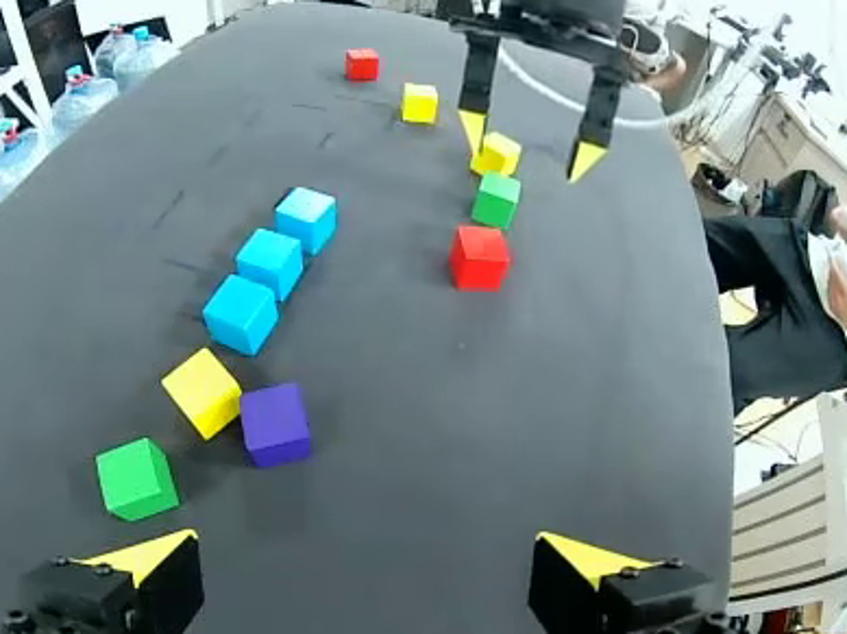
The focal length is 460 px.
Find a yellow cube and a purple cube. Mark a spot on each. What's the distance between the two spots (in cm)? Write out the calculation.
Yellow cube: at (205, 393), depth ~ 21.8 cm
Purple cube: at (273, 410), depth ~ 21.7 cm
Difference across the image ~ 3.6 cm
Depth difference = 21.8 - 21.7 = 0.1 cm
Straight-line distance = sqrt(difference across the image**2 + depth difference**2) = sqrt(3.6**2 + 0.1**2) = 3.6 cm
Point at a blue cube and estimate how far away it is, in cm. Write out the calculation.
Position in the image: (240, 312)
Edges: (225, 345), (256, 282)
Size in the image = sqrt((256 - 225)**2 + (345 - 282)**2) = 70 px
Actual size ~ 4.0 cm
Distance from the camera = focal length * actual size / size in the image = 460 * 4.0 / 70 = 26.3 cm
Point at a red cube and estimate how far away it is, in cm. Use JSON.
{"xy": [482, 251], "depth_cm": 27.5}
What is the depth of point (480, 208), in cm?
32.1
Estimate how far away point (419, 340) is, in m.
0.28
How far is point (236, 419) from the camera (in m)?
0.24
